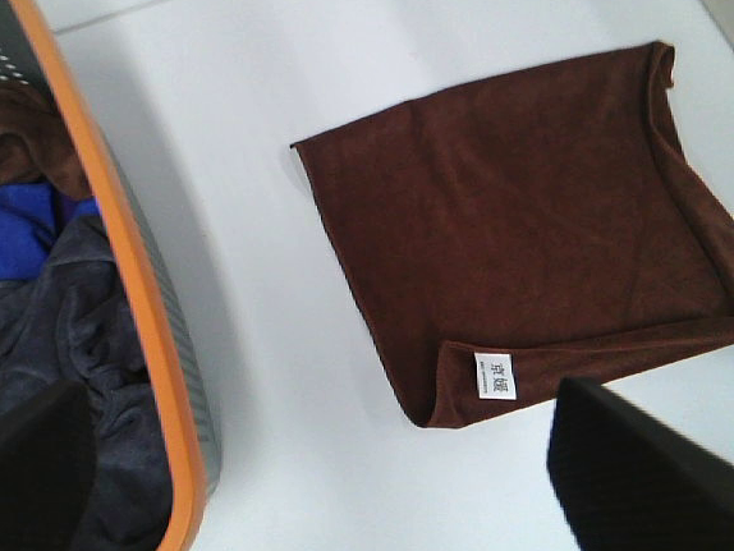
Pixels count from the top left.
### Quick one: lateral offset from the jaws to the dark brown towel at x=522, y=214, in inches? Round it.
Right 7 inches.

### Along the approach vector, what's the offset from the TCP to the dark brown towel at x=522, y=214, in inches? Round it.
15 inches.

